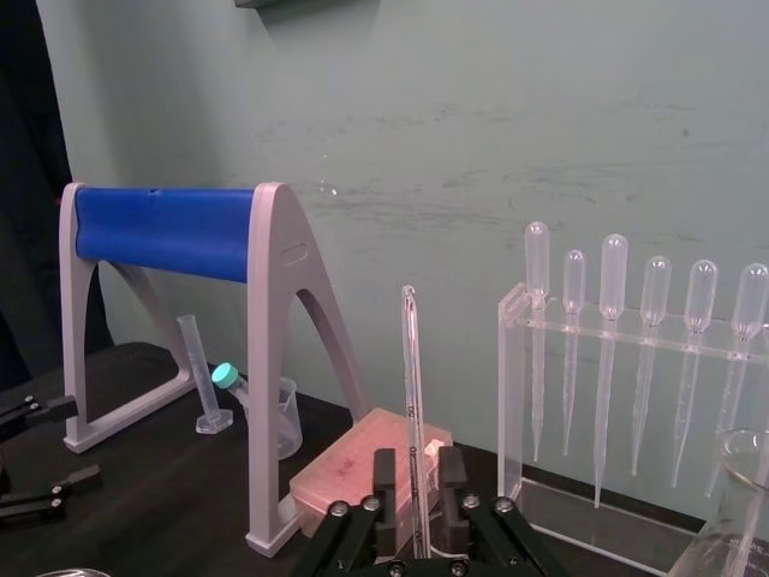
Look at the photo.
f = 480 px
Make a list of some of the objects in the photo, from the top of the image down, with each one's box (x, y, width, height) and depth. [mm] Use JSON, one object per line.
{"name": "clear plastic pipette", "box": [525, 221, 24, 241], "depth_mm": 296}
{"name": "clear plastic pipette", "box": [594, 234, 34, 274], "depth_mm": 279}
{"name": "clear plastic pipette", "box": [562, 250, 24, 206], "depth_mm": 297}
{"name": "clear plastic pipette", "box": [631, 256, 41, 220], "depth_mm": 271}
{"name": "clear plastic pipette", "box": [672, 260, 45, 227], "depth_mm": 259}
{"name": "clear plastic pipette", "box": [705, 263, 64, 233], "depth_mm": 251}
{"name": "clear acrylic rack", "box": [497, 282, 272, 294], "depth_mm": 341}
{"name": "plastic graduated cylinder", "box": [211, 363, 92, 96], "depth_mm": 423}
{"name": "tube with teal cap", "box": [211, 363, 38, 57], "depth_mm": 423}
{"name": "clear plastic beaker", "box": [278, 377, 25, 82], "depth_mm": 474}
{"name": "pink plastic box", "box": [290, 409, 162, 140], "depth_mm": 372}

